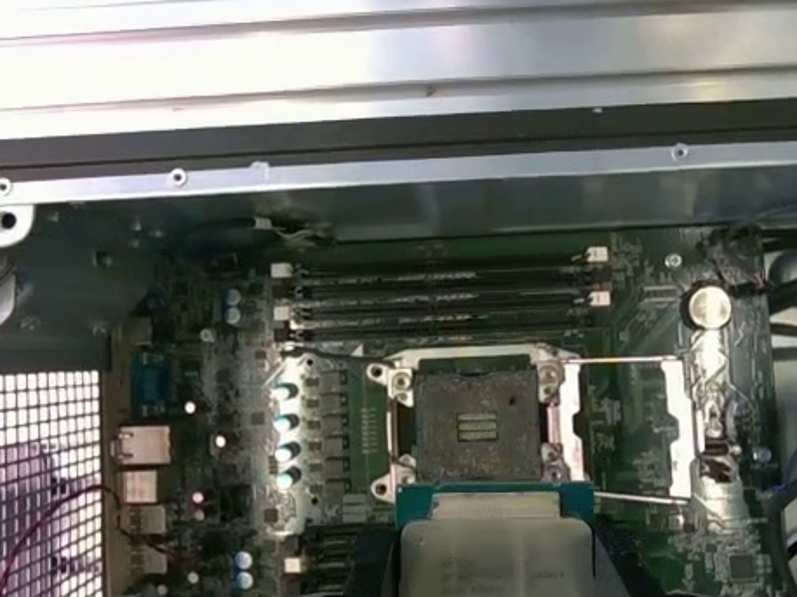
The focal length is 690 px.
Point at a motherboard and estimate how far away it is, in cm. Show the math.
Position in the image: (312, 378)
Edge pixels: (120, 429), (775, 429)
Apparent size = 775 − 120 = 655 px
True size ≈ 29.9 cm
Distance from the camera = focal length × true size / apparent size = 690 × 29.9 / 655 = 31.5 cm
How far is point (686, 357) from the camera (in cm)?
33.0
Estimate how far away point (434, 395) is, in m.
0.33
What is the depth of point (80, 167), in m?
0.19
